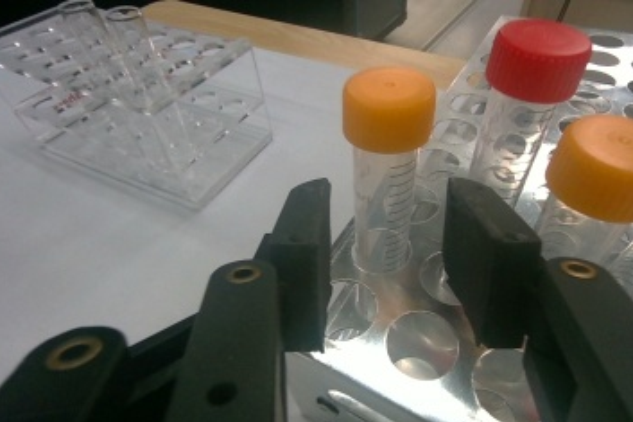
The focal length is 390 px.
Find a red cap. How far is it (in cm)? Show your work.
Pixel: (540, 52)
Edges: (494, 48), (582, 73)
Size in the image = √((582 - 494)² + (73 - 48)²) = 91 px
Real size ≈ 1.9 cm
Distance from the camera = focal length · real size / size in the image = 390 · 1.9 / 91 = 8.1 cm
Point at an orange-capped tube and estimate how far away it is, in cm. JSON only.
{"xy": [388, 94], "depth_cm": 8.3}
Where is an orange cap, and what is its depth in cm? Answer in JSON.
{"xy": [617, 162], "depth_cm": 6.7}
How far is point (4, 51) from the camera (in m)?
0.236
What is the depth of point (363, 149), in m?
0.089
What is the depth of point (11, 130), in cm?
30.1
